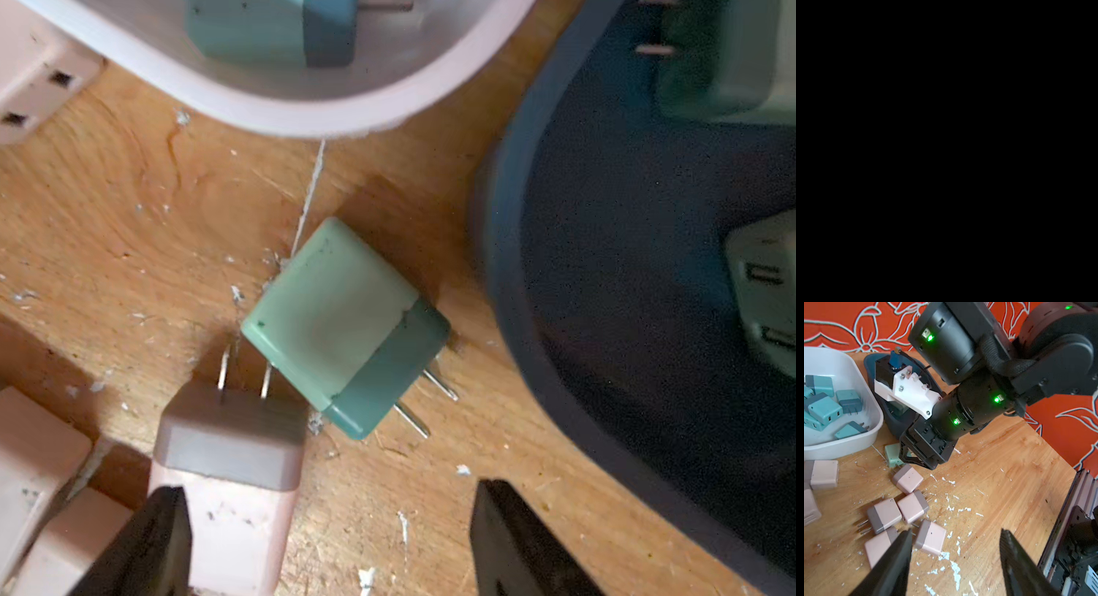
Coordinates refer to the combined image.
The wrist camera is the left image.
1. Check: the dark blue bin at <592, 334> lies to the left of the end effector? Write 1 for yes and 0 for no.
0
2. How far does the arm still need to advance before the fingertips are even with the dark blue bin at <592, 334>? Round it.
0.06 m from the fingertips.
